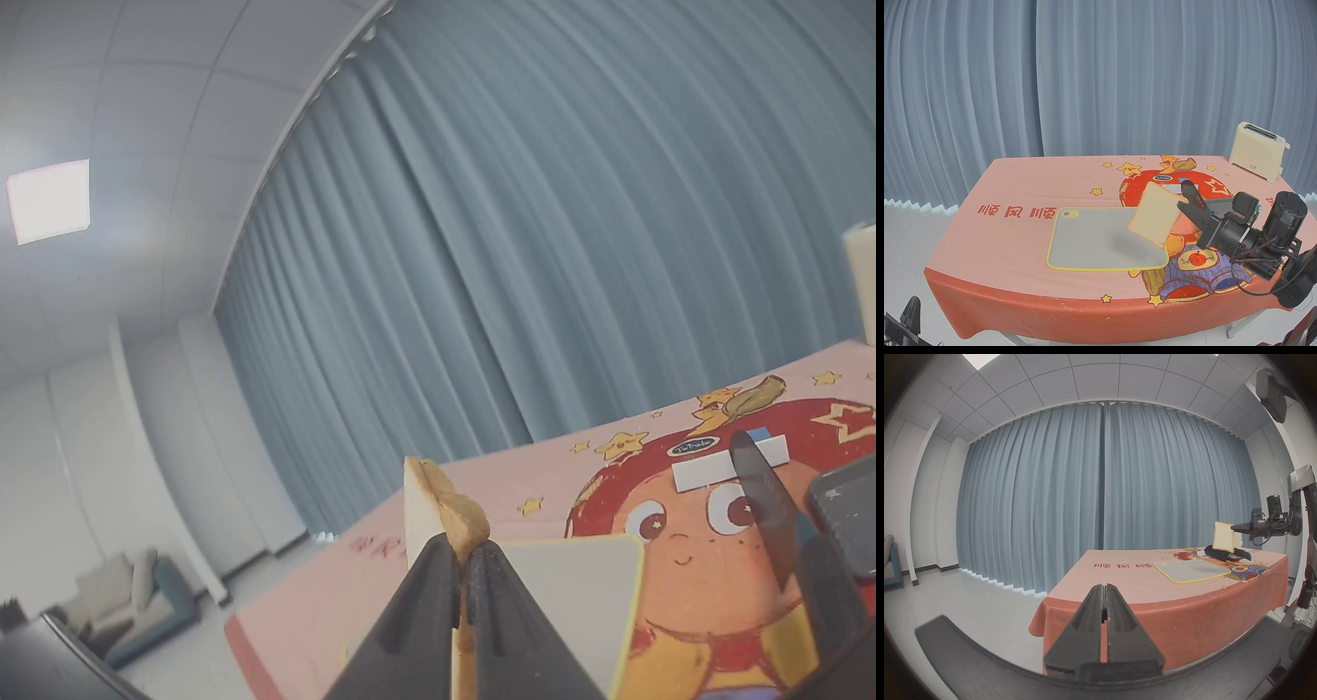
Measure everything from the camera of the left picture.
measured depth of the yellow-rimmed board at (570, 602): 0.6 ft
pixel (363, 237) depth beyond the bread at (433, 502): 4.5 ft
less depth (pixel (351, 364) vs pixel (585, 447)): pixel (585, 447)
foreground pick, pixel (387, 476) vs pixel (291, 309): pixel (387, 476)
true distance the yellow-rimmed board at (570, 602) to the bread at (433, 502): 0.6 ft
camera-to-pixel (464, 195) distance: 3.7 ft
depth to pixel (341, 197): 5.0 ft
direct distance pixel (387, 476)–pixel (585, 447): 5.1 ft
